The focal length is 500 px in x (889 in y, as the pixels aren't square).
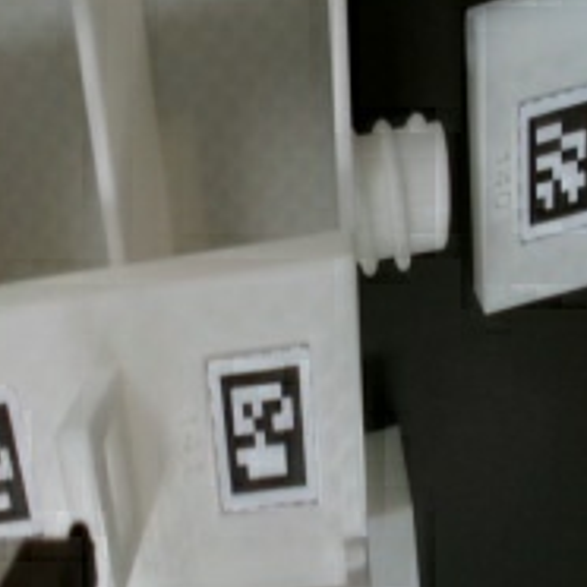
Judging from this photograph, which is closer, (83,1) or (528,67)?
(83,1)

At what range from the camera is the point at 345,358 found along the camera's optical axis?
0.119 meters

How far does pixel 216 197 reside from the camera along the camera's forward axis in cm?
17.1

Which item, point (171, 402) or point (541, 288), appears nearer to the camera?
point (171, 402)

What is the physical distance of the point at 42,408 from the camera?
0.128 m

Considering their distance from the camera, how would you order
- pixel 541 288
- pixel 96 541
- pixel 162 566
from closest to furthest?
1. pixel 96 541
2. pixel 162 566
3. pixel 541 288

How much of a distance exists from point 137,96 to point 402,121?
0.272ft

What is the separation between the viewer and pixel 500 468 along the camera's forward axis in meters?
0.188

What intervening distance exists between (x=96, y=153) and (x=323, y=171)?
7.2cm

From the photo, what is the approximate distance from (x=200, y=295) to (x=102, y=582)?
0.043 meters

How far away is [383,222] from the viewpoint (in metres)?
0.130

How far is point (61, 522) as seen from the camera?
135 millimetres

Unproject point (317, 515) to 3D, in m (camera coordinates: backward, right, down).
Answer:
(-0.128, 0.006, 0.032)

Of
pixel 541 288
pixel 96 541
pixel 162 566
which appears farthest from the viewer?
pixel 541 288

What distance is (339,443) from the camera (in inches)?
4.86

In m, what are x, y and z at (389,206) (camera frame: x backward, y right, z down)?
(-0.129, 0.025, -0.013)

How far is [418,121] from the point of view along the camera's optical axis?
132mm

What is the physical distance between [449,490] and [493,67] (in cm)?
9.2

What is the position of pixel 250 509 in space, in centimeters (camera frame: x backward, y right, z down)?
(-13.0, -1.1, 3.2)

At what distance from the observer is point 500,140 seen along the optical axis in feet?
0.495

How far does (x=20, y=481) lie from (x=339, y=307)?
0.087 m

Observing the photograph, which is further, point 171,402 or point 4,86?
point 4,86

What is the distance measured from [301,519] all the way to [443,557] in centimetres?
9.4
